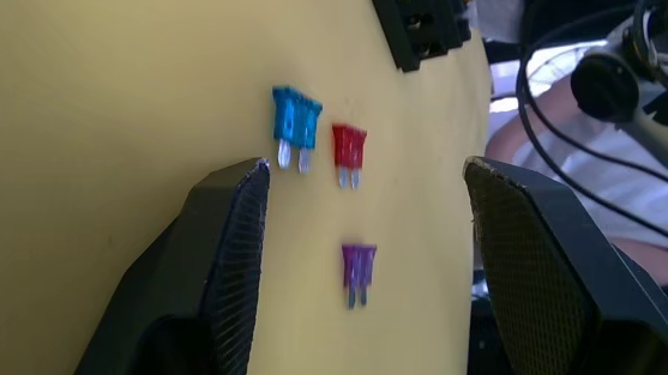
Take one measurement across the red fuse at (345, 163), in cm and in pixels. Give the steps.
Physical size: about 2.0 cm
Opposite edges: (343, 187), (350, 126)
Size in pixels = sqrt((350 - 343)^2 + (187 - 126)^2) = 61 px
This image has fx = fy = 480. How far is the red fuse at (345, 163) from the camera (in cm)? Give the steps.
Depth = focal length * physical size / size in pixels = 480 * 2.0 / 61 = 15.7 cm
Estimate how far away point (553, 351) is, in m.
0.064
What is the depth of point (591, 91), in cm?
41.0
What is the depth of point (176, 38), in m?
0.093
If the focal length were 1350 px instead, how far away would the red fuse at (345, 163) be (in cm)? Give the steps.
Depth = focal length * physical size / size in pixels = 1350 * 2.0 / 61 = 44.3 cm
